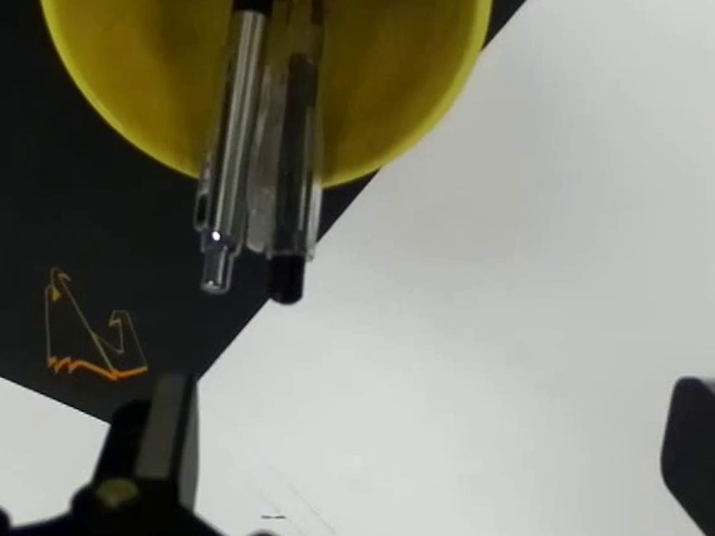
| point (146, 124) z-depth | 19 cm |
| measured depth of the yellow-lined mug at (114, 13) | 20 cm |
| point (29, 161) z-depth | 32 cm |
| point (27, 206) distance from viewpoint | 33 cm |
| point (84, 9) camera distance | 18 cm |
